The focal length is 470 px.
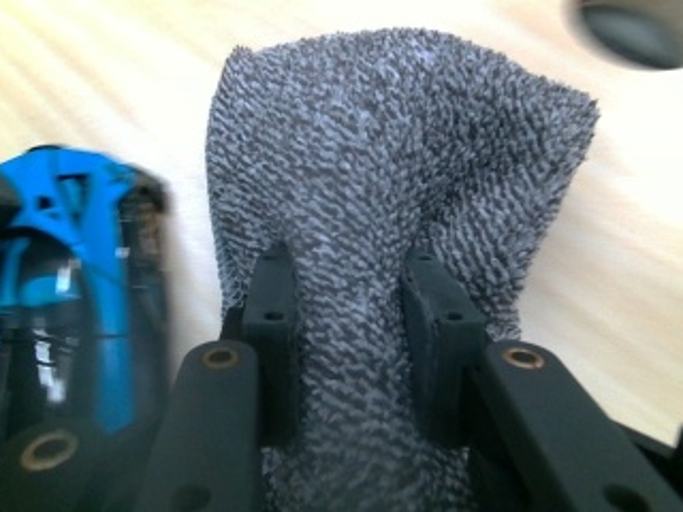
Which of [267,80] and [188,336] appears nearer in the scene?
[267,80]

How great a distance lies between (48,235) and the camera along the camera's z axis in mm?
112

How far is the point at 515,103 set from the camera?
0.09m

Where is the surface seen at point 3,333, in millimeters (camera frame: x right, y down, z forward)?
(-73, 17, 94)

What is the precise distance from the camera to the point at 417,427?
0.07 meters

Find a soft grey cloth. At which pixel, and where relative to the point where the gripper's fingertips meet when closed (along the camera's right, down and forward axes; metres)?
(385, 214), offset (0.008, -0.013, -0.033)

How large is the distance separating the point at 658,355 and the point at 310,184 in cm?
10.9

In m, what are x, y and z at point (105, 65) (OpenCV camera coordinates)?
(-0.085, -0.069, 0.159)

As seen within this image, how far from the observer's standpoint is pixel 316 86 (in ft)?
0.29

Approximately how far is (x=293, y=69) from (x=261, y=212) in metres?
0.03

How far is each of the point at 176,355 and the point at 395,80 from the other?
0.300ft

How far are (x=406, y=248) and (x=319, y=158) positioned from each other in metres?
0.02

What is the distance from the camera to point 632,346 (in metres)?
0.13

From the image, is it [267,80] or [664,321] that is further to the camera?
[664,321]

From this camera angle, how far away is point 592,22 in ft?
0.56

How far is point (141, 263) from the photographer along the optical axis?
115 millimetres

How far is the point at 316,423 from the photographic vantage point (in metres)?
0.07

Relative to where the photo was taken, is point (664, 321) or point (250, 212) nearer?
point (250, 212)
